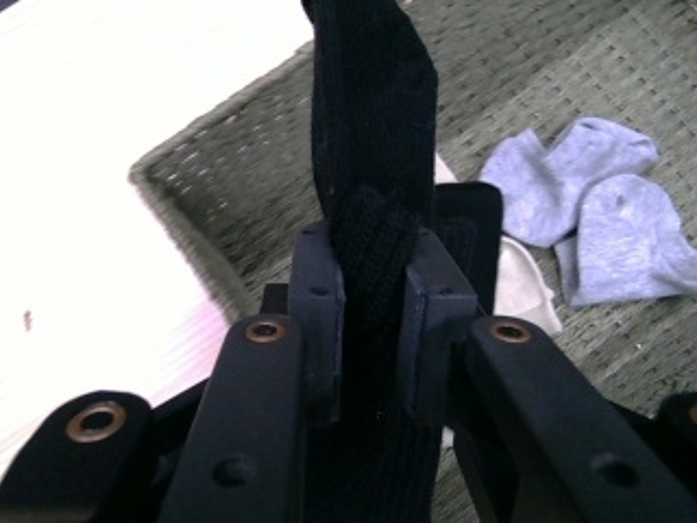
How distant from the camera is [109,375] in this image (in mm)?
304

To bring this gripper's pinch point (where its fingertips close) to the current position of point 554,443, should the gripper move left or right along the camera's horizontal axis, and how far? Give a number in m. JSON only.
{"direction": "right", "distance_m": 0.018}

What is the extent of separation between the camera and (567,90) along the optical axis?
34.0cm

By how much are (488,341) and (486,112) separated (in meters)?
0.294

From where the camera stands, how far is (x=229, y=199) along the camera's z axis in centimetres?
28.9

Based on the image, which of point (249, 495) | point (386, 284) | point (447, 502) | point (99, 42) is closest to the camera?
point (249, 495)

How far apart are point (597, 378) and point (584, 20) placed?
0.254 metres

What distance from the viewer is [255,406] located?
0.196ft

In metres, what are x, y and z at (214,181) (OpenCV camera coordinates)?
(-0.074, -0.044, 0.256)

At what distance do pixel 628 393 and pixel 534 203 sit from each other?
0.433ft

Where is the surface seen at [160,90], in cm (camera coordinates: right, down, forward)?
(-13.8, -12.5, 33.9)

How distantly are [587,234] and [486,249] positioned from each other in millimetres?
61

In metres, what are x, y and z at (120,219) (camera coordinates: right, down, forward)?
(-0.159, -0.030, 0.323)

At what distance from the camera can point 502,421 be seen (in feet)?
0.214

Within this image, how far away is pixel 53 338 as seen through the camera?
1.009 ft

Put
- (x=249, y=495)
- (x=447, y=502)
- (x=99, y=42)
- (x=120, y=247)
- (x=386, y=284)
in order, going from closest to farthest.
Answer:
1. (x=249, y=495)
2. (x=386, y=284)
3. (x=447, y=502)
4. (x=120, y=247)
5. (x=99, y=42)

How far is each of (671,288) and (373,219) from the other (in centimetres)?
28.1

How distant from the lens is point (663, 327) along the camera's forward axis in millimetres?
309

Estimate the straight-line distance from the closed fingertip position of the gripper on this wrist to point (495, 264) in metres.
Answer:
0.201

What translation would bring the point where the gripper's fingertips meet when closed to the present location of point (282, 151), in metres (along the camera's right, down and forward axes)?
(-0.045, -0.068, 0.169)

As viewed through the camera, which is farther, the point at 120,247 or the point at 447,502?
the point at 120,247

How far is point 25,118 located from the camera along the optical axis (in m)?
0.334

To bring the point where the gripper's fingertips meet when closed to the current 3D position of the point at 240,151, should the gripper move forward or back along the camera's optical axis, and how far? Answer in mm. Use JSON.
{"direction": "forward", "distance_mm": 137}

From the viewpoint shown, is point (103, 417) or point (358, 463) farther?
point (358, 463)

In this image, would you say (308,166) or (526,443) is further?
(308,166)

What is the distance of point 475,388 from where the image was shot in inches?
3.06

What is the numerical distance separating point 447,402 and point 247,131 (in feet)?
0.619
